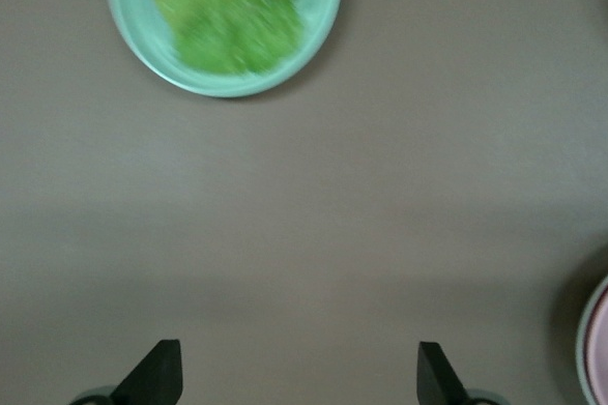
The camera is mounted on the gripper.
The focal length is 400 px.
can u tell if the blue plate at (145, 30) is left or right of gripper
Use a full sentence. To reach the blue plate, the hand has to go left.
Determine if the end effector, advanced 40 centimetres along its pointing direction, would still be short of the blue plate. No
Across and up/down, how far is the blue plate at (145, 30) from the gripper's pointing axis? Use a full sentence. The in-plane displacement from the gripper axis to the blue plate at (145, 30) amounts to 14.7 centimetres to the left and 20.6 centimetres up.
